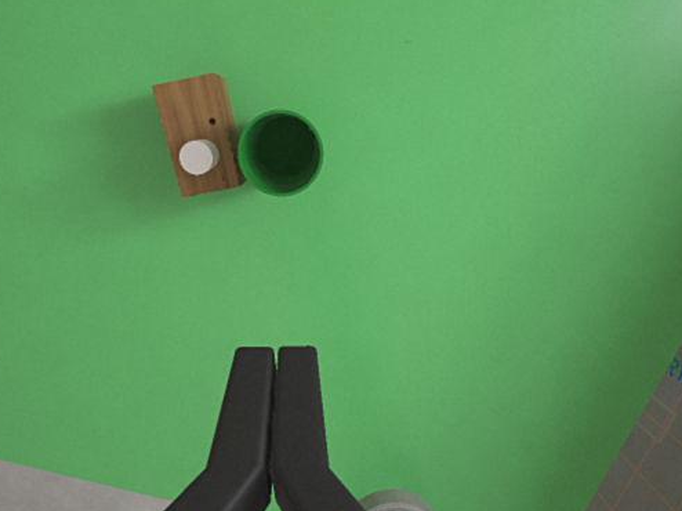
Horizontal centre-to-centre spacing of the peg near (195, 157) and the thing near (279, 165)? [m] 0.056
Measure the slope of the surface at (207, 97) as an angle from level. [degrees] 0
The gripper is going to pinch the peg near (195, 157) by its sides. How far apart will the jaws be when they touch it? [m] 0.021
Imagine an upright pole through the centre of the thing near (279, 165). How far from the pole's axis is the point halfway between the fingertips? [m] 0.032
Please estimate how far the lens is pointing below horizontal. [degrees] 73
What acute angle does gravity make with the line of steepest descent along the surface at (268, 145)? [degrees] 90
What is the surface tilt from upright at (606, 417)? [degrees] 90
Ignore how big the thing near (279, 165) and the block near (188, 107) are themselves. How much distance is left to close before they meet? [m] 0.009
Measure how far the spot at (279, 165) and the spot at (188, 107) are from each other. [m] 0.084
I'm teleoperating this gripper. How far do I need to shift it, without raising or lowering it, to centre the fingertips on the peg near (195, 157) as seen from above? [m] 0.071
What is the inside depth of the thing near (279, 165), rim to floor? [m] 0.076
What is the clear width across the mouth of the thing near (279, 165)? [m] 0.050
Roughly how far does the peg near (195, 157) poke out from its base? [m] 0.023
